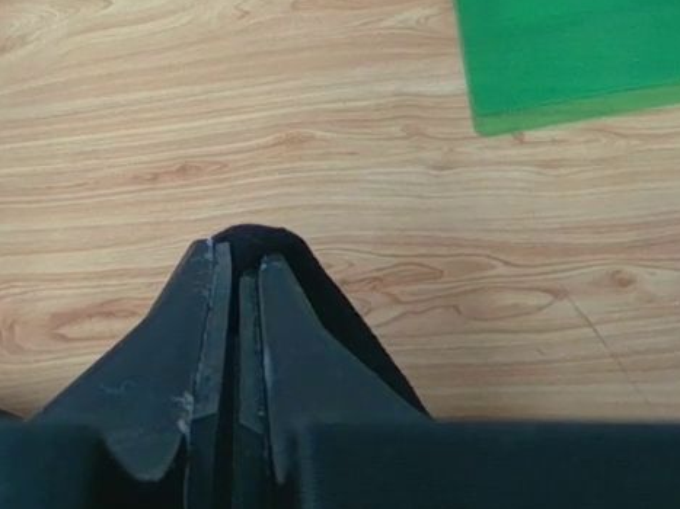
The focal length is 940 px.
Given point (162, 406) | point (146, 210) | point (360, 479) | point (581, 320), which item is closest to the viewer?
point (360, 479)

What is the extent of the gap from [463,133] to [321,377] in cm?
39.1

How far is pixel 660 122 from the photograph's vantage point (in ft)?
1.480

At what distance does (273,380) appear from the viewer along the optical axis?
0.302 ft

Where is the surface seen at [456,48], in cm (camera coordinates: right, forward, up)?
(5.9, 48.4, 10.7)

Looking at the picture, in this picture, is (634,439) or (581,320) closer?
(634,439)

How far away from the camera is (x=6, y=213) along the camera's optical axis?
0.523m

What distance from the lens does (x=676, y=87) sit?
453mm

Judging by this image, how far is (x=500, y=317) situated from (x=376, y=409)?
36.8 centimetres

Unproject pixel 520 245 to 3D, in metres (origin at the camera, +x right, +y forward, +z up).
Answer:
(0.083, 0.452, 0.006)

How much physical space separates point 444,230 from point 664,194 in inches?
3.95

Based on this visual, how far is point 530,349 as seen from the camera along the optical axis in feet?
1.444

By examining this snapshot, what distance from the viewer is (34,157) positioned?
528mm

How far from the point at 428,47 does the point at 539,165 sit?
0.282 feet

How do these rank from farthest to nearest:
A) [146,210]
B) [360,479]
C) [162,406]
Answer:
[146,210] > [162,406] > [360,479]

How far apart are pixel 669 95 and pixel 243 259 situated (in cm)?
36.6

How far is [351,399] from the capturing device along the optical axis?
0.088 meters

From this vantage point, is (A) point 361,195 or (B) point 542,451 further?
(A) point 361,195

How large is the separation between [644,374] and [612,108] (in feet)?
0.410

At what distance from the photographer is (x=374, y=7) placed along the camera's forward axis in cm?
50.1

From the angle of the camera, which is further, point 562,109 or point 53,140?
point 53,140

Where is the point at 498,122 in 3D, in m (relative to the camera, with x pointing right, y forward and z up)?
(0.077, 0.469, 0.066)

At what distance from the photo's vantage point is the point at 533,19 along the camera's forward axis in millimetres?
478
